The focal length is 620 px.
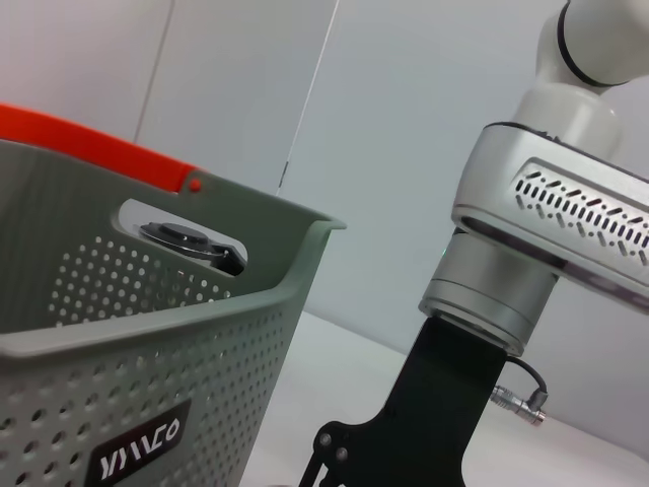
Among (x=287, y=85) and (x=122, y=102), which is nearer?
(x=122, y=102)

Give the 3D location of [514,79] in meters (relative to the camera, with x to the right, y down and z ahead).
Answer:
(0.263, -0.224, 0.831)

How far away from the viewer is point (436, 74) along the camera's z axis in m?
0.869

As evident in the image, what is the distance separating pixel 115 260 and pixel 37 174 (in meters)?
0.082

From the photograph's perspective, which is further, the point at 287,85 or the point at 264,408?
the point at 287,85

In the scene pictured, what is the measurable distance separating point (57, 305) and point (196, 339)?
0.263m

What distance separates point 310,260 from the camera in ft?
1.068

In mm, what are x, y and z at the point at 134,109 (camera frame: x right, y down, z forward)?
(-173, -131, 589)

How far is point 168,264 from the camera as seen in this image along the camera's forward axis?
439mm

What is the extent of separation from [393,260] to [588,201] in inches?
23.99

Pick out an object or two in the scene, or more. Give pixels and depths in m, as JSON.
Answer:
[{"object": "storage bin", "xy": [153, 336], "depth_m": 0.203}]

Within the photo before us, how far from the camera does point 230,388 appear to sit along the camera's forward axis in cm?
29.3

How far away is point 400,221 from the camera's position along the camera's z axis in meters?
0.891

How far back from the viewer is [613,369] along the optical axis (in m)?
0.788

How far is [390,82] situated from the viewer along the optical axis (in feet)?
2.932

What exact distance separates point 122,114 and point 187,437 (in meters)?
0.390

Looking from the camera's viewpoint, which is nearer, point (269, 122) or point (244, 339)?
point (244, 339)

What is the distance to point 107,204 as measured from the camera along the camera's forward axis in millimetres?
451
